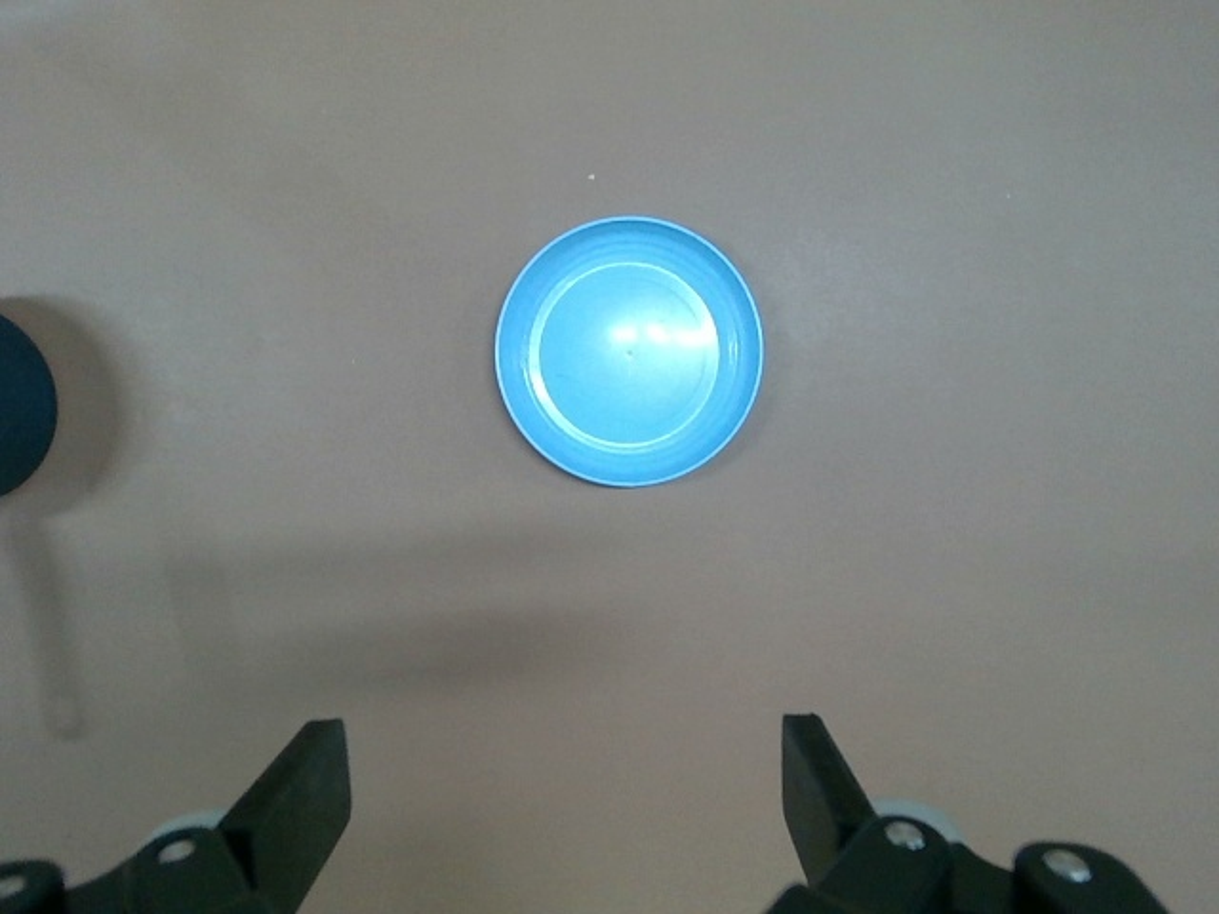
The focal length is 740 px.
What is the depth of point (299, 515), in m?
0.58
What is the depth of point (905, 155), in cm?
54.9
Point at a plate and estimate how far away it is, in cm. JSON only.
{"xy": [629, 337], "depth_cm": 55.5}
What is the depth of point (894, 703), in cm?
57.8
